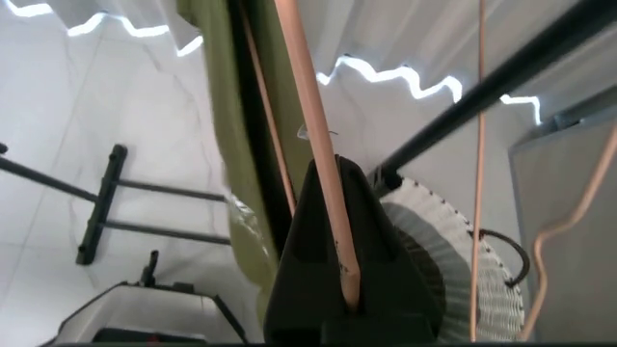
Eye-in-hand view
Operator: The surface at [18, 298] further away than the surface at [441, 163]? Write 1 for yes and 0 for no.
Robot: 0
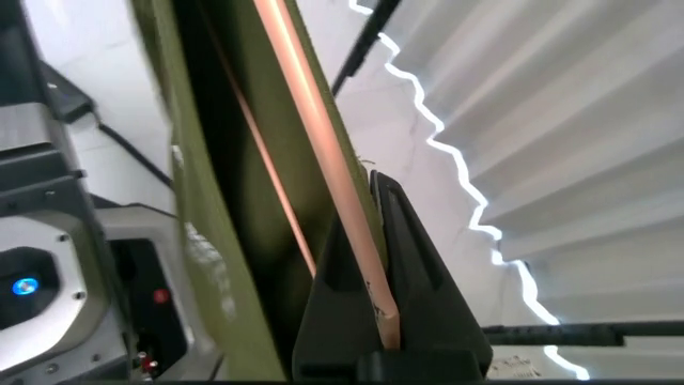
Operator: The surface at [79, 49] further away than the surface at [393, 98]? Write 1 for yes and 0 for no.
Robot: 0
